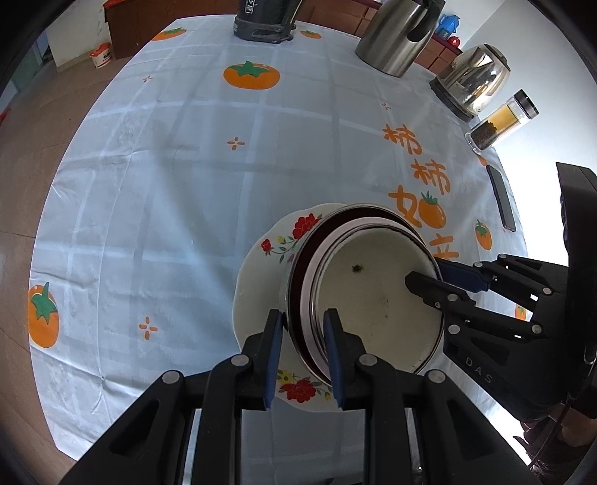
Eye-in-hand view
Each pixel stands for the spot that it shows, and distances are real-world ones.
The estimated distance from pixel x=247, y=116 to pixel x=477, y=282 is 302mm.
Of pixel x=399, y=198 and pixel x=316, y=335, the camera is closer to pixel x=316, y=335.
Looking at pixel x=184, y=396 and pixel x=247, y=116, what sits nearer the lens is pixel x=184, y=396.
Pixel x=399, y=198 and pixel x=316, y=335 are 229mm apart.
